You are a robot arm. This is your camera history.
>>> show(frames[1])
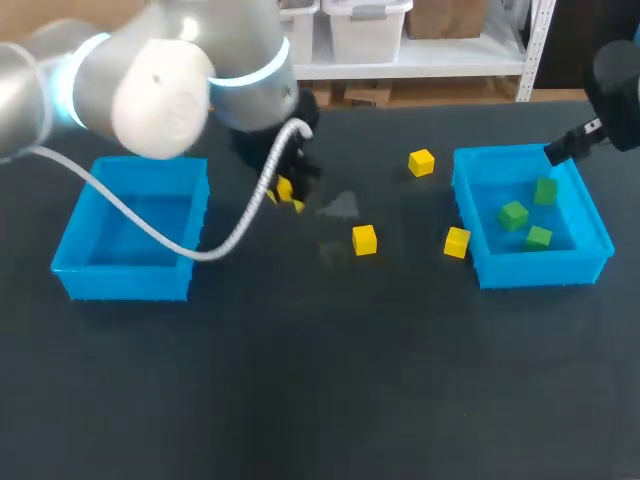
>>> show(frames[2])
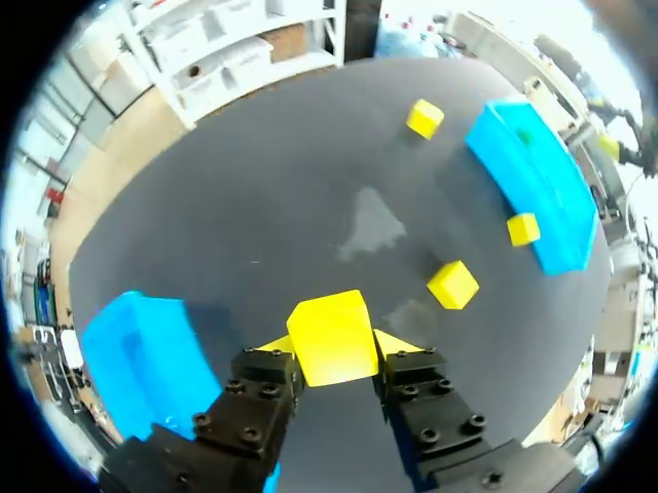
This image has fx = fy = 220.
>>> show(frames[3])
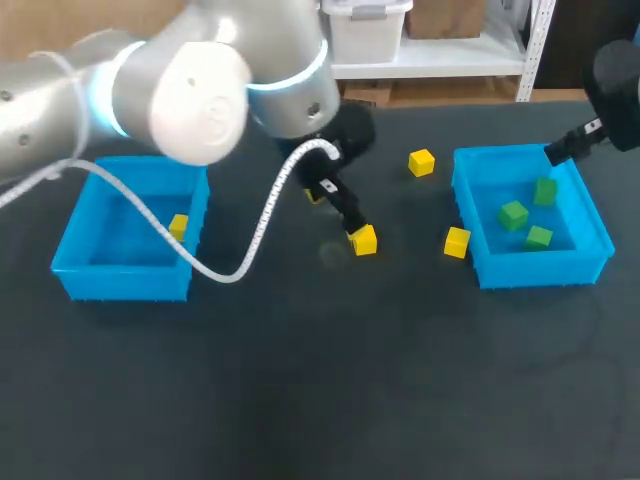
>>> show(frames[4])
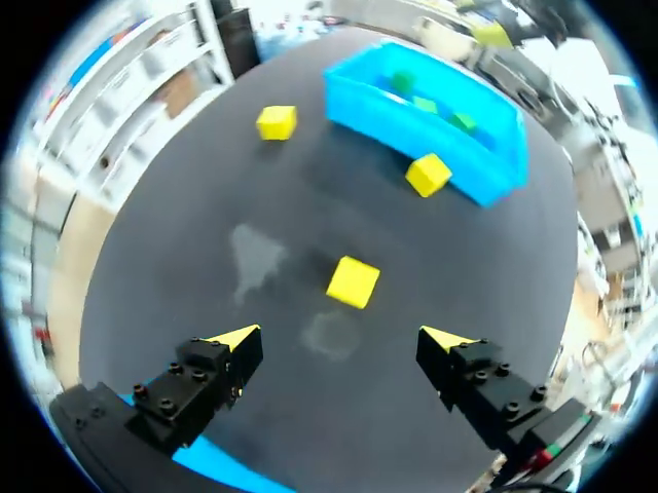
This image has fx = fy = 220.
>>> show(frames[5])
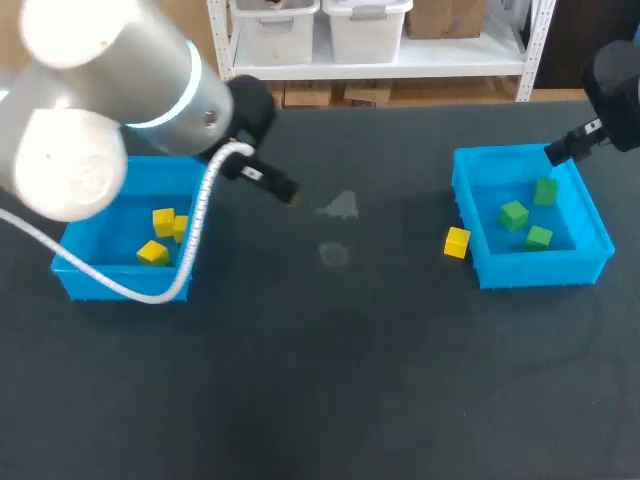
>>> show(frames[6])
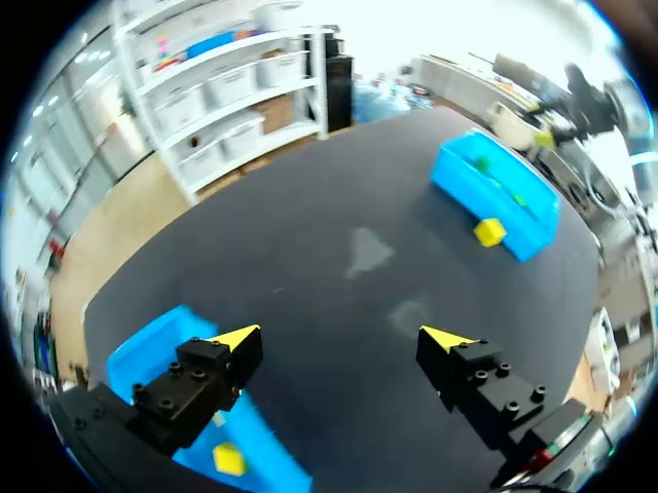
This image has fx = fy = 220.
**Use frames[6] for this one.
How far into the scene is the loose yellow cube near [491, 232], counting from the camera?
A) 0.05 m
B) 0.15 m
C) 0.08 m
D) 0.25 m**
D

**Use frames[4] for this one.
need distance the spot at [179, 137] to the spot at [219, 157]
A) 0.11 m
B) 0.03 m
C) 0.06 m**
A

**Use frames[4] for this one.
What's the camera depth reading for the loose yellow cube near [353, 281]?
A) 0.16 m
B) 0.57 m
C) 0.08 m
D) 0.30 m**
A

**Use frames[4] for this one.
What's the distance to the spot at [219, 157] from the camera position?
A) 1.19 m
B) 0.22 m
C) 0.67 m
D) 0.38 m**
B

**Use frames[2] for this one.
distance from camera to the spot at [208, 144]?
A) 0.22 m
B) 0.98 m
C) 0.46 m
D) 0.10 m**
A

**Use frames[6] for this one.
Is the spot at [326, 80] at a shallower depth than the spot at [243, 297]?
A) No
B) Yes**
A

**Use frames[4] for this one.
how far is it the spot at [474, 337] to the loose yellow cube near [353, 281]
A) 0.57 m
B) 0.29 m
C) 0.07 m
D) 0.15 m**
D

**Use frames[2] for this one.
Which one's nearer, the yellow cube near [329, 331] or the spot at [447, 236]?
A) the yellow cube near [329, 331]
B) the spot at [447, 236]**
A

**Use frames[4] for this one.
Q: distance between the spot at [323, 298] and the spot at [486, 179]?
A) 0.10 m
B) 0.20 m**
B

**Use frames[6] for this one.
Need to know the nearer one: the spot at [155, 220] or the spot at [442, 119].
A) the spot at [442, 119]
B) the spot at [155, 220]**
A

